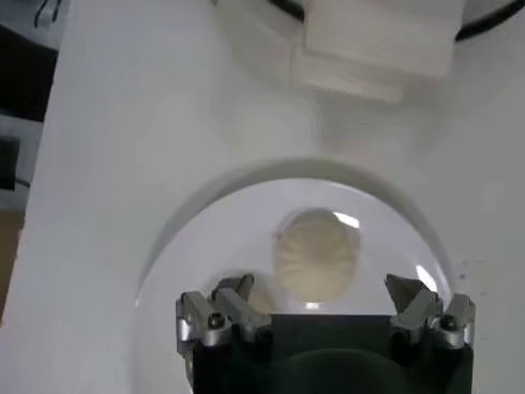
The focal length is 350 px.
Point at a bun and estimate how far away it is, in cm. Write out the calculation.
Position in the image: (319, 256)
Opposite edges: (316, 208), (316, 303)
Span in pixels = 303 - 208 = 95 px
Real span ≈ 9.2 cm
Depth = focal length * real span / span in pixels = 350 * 9.2 / 95 = 33.9 cm
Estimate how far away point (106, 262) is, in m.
0.32
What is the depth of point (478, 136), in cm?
36.6
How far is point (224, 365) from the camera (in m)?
0.13
